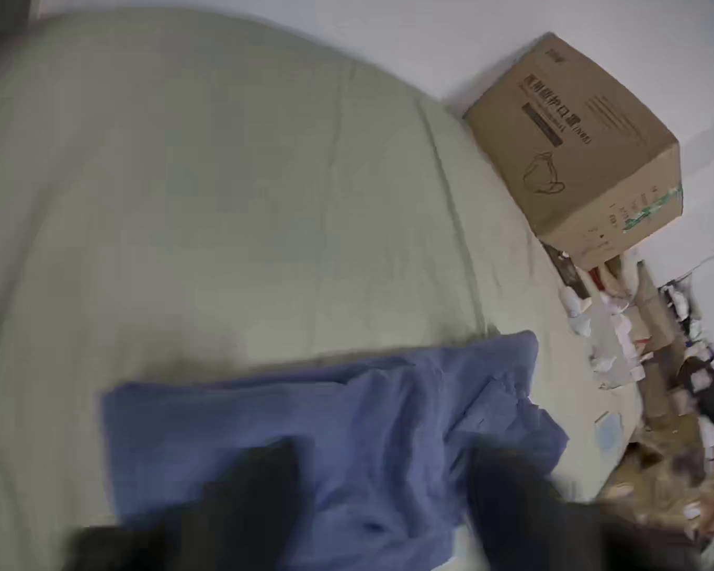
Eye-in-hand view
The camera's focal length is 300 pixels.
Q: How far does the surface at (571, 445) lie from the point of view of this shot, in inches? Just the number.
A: 13.6
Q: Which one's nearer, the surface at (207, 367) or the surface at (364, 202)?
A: surface at (207, 367)
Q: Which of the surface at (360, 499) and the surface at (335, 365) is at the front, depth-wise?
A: surface at (360, 499)
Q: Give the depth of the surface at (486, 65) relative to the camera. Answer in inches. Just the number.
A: 30.9
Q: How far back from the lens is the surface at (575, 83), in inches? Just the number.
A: 23.1
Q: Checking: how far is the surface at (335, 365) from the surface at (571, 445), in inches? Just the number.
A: 16.9
